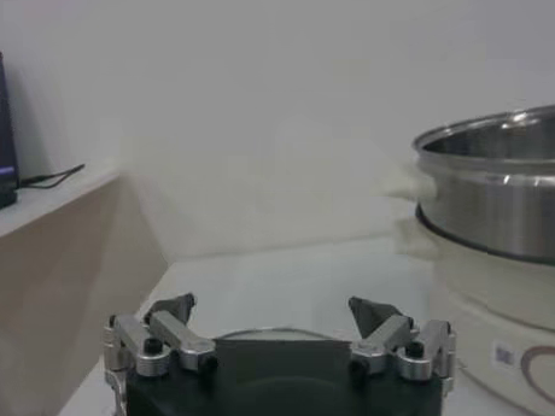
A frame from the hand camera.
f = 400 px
- Depth estimate for the steamer wall seen at (547, 181), please.
- About 27.3 cm from the camera.
- Is the spot at (127, 277) more in the foreground than the spot at (416, 44)?
- no
- Can you estimate how far the spot at (314, 298) is from the steamer wall seen at (547, 181)?
- Straight line: 36.2 cm.
- Judging from the image, how far is the spot at (134, 253) from the spot at (518, 230)?
- I get 71.4 cm.
- How far into the scene is the spot at (286, 24), counting from the camera?
- Roughly 67.5 cm from the viewpoint.
- What is the distance between the camera and the spot at (518, 230)?
- Maybe 29.6 cm.
- How much farther away does the spot at (134, 253) sit than the spot at (399, 16)?
- The spot at (134, 253) is farther by 16.6 cm.
- Let me know the depth of the spot at (314, 298).
- Approximately 57.7 cm.
